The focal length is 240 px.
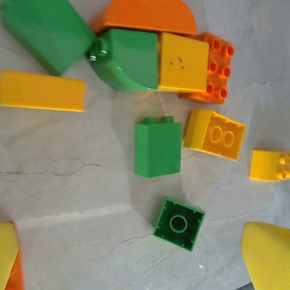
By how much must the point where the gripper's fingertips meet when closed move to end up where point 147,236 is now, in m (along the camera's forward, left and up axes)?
(0.102, -0.009, -0.040)

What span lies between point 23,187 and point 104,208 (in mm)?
58

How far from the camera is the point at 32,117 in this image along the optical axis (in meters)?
0.132

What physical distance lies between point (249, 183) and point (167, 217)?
124mm

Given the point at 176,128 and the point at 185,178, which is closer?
the point at 176,128

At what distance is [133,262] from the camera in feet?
0.623

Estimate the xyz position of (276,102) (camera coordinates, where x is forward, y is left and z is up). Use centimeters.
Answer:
(27.4, -14.6, 4.7)

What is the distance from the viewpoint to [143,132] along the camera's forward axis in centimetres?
16.5

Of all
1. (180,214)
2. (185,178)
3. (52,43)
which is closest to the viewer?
(52,43)

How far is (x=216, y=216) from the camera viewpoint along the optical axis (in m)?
0.241

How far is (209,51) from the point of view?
17.6 cm

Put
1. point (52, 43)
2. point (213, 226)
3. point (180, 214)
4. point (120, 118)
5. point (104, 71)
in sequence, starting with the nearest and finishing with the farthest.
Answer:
point (52, 43)
point (104, 71)
point (120, 118)
point (180, 214)
point (213, 226)

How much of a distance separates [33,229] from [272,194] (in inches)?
10.68

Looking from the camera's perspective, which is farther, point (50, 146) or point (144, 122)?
point (144, 122)

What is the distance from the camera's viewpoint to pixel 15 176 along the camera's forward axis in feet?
0.431

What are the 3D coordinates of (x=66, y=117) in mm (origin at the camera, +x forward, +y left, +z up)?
(144, 49, 17)

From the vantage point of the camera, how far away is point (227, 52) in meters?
0.182

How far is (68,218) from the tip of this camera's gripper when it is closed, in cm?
7.7

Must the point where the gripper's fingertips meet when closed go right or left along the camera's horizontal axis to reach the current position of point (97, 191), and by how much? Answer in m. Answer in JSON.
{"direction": "left", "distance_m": 0.027}

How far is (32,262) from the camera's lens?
0.472 ft

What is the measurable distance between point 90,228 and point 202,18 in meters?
0.184

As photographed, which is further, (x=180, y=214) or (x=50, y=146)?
(x=180, y=214)

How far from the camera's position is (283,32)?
261 millimetres

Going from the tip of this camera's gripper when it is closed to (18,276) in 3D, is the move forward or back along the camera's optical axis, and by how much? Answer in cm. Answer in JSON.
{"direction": "forward", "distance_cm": 2.2}

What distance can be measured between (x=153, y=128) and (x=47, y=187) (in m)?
0.079

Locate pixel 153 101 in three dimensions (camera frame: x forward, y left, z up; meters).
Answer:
(0.179, -0.006, 0.032)

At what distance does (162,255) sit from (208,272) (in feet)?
0.238
